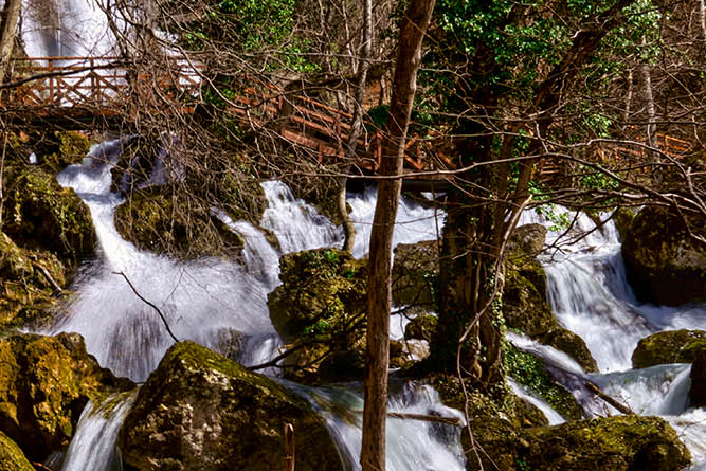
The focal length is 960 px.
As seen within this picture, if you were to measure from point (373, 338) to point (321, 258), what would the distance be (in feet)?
24.0

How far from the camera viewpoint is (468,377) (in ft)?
37.2

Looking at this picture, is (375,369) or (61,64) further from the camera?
(61,64)

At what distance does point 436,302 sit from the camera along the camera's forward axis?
478 inches

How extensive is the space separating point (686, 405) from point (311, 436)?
17.4 feet

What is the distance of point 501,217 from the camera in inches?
433

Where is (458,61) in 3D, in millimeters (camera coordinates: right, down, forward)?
(1181, -1924, 11023)

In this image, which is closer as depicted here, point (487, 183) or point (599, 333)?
point (487, 183)

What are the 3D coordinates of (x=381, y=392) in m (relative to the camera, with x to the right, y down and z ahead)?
(0.19, 1.03, 6.23)

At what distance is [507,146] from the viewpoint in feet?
36.2

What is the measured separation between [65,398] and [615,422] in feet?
19.5

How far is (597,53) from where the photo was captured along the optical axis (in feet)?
35.5

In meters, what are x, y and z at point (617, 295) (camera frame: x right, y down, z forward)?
(4.70, 1.09, 17.16)

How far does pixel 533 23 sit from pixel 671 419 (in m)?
5.09

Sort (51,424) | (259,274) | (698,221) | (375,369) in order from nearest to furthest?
(698,221), (375,369), (51,424), (259,274)

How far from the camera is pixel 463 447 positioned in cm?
1073

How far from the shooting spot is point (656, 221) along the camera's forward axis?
17.3m

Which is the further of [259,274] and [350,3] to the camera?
[350,3]

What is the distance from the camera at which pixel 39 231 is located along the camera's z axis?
47.7ft

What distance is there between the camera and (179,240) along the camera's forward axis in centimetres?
1553

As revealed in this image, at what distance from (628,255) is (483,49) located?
26.2ft

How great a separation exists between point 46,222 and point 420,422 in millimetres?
6923

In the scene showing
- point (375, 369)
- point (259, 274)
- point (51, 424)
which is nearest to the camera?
point (375, 369)
